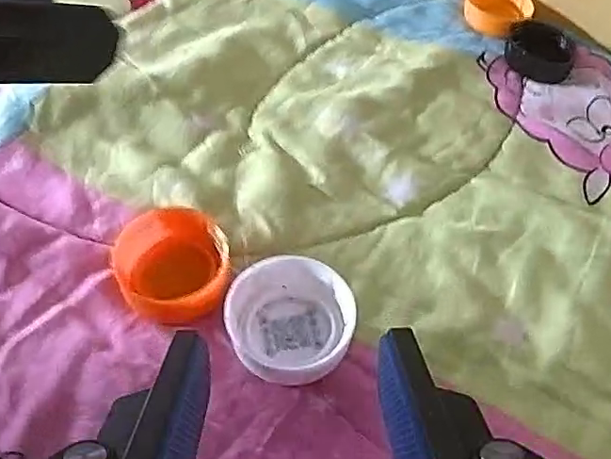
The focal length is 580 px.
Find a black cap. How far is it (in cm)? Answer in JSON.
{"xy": [537, 49], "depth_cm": 21.9}
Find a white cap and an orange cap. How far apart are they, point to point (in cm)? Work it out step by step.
White cap: at (291, 313), depth ≈ 14.5 cm
Orange cap: at (170, 258), depth ≈ 15.2 cm
Difference across the image ≈ 3.5 cm
Depth difference = 15.2 - 14.5 = 0.7 cm
Distance = √(difference across the image² + depth difference²) = √(3.5² + 0.7²) = 3.6 cm
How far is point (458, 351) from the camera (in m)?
0.139
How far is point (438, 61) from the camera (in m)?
0.214
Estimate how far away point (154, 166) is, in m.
0.179
